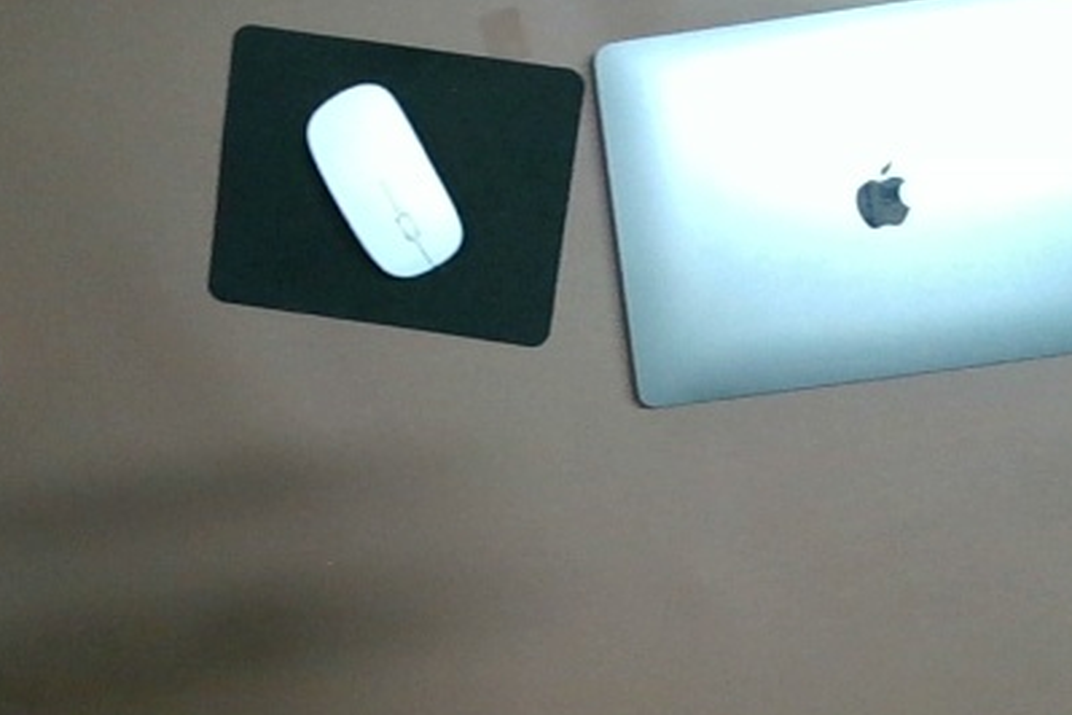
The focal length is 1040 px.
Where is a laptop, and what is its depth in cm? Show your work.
Pixel: (898, 189)
Edges: (860, 8), (908, 373)
Size in the image = √((908 − 860)² + (373 − 8)²) = 368 px
Physical size ≈ 21.0 cm
Depth = focal length × physical size / size in the image = 1040 × 21.0 / 368 = 59.3 cm
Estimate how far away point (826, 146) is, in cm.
59.2
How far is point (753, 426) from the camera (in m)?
0.624
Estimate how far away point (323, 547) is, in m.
0.643
